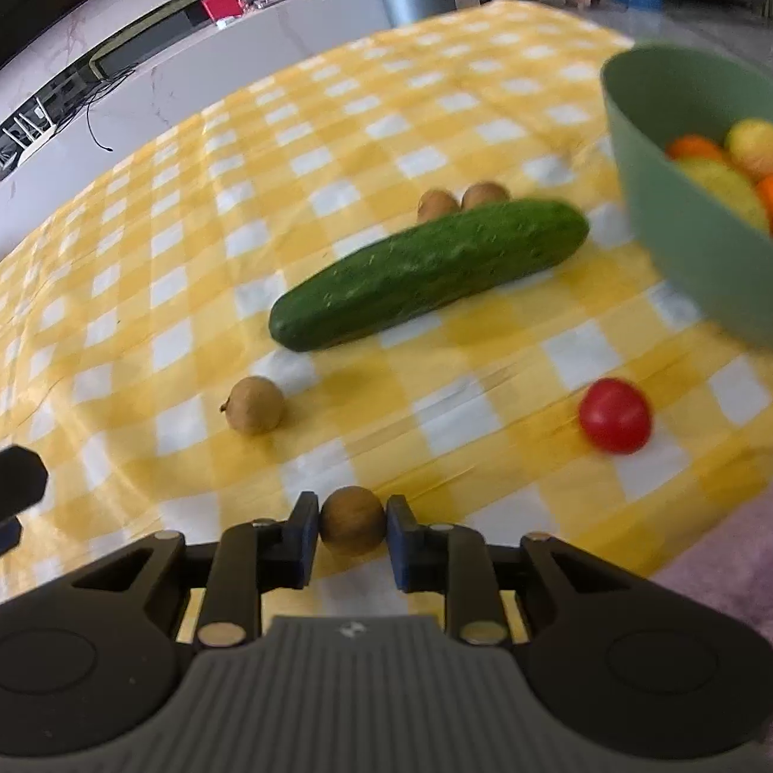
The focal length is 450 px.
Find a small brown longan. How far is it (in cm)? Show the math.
Location: (352, 521)
Endpoints: (350, 486), (354, 554)
Span in pixels = sqrt((354 - 350)^2 + (554 - 486)^2) = 68 px
Real span: about 2.1 cm
Depth = focal length * real span / span in pixels = 450 * 2.1 / 68 = 13.9 cm
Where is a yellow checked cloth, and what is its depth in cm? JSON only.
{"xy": [182, 286], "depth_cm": 26.8}
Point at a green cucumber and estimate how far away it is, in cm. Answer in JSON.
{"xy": [429, 274], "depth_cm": 17.9}
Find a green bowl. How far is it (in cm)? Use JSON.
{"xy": [706, 262], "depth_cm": 12.1}
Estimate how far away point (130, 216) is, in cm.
34.0
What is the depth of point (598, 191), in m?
0.206
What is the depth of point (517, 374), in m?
0.177
